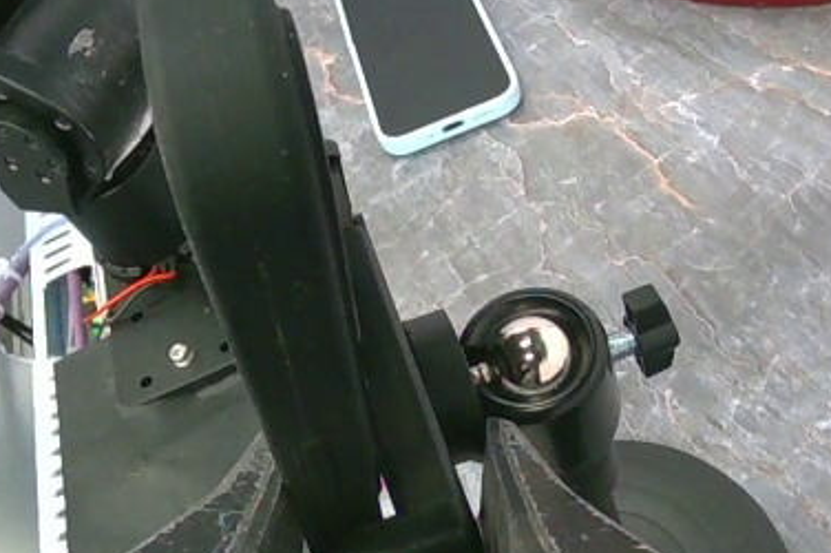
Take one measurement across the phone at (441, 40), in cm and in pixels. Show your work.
Physical span ≈ 7.5 cm
Opposite edges: (358, 76), (488, 20)
Span in the image = √((488 − 358)² + (76 − 20)²) = 142 px
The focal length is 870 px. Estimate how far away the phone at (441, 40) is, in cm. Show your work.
Depth = focal length × physical span ÷ span in the image = 870 × 7.5 ÷ 142 = 46.0 cm
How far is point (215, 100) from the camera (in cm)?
7.8
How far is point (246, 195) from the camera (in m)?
0.080
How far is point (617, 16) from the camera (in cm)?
44.6
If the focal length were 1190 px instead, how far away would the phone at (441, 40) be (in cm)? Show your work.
Depth = focal length × physical span ÷ span in the image = 1190 × 7.5 ÷ 142 = 62.9 cm
